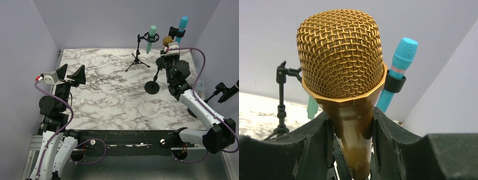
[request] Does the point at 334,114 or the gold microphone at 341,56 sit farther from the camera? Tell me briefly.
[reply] My answer is the point at 334,114.
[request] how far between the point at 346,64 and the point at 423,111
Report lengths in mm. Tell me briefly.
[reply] Straight line: 626 mm.
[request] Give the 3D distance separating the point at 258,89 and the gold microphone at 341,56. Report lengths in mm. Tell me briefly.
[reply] ~639 mm
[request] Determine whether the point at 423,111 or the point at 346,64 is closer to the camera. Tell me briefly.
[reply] That would be the point at 346,64.
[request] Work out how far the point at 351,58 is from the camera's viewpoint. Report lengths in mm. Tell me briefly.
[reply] About 70 mm.
